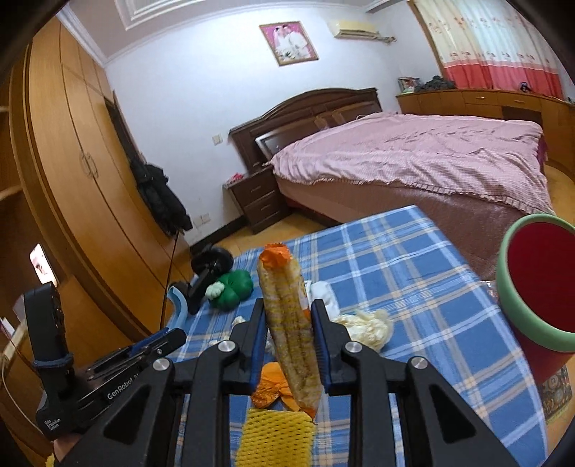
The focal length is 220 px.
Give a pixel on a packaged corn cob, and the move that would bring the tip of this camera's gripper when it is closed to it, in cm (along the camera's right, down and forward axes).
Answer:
(289,324), offset (-0.1, 0.1, -2.4)

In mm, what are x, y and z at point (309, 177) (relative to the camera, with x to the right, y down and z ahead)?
(140, -468, 1382)

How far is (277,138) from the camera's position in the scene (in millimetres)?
2022

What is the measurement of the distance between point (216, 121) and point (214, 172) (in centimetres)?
54.1

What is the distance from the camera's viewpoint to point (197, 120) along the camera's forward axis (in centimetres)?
176.3

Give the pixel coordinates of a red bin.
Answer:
(538, 287)

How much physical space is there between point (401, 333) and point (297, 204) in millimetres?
1672

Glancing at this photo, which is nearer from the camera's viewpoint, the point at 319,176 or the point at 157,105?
the point at 319,176

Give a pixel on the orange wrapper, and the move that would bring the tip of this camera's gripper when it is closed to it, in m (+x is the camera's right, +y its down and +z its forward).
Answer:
[269, 385], offset (-0.022, 0.111, 0.078)

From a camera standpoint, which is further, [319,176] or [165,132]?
[165,132]

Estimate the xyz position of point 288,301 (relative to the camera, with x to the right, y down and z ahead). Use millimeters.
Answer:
(0, 25, 105)

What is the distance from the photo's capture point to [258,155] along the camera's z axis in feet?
6.908

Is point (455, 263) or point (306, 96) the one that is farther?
point (306, 96)

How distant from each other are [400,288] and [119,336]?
0.822 m

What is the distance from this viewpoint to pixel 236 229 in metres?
2.285

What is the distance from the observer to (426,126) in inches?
51.12

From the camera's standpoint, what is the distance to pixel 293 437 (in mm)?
153

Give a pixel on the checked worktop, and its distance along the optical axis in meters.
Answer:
[413,287], 0.261 meters

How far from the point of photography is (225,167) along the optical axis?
6.689ft

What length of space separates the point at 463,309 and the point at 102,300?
2.934 ft

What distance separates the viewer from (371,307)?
0.883 feet
